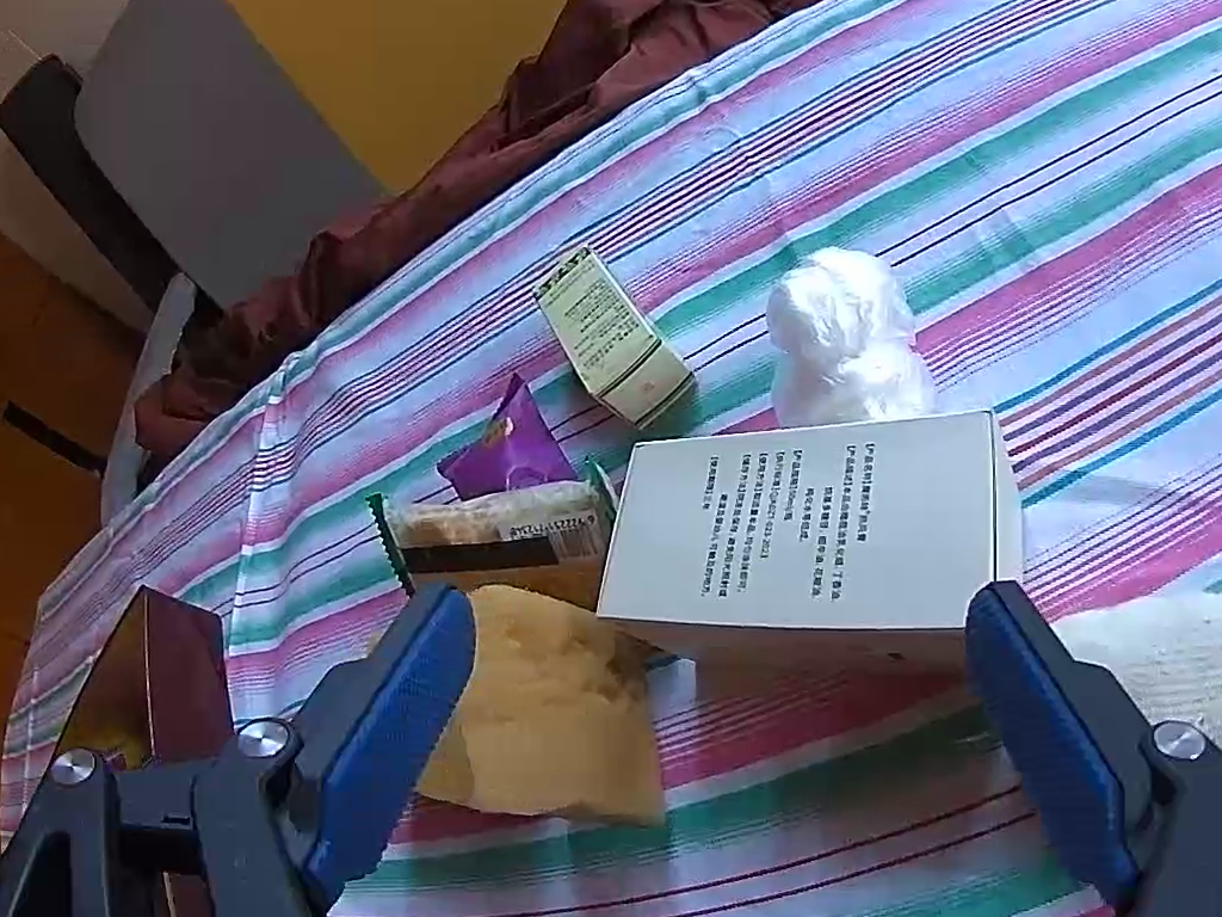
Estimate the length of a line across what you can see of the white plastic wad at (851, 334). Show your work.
Real size ≈ 4.3 cm
Edges: (771, 341), (915, 329)
Apparent size = √((915 − 771)² + (341 − 329)²) = 144 px
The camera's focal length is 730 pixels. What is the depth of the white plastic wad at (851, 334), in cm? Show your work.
Distance = focal length × real size ÷ apparent size = 730 × 4.3 ÷ 144 = 21.8 cm
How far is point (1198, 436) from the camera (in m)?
0.17
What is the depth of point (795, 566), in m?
0.16
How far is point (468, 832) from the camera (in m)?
0.21
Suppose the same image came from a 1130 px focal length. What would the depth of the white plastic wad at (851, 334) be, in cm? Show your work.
Distance = focal length × real size ÷ apparent size = 1130 × 4.3 ÷ 144 = 33.7 cm
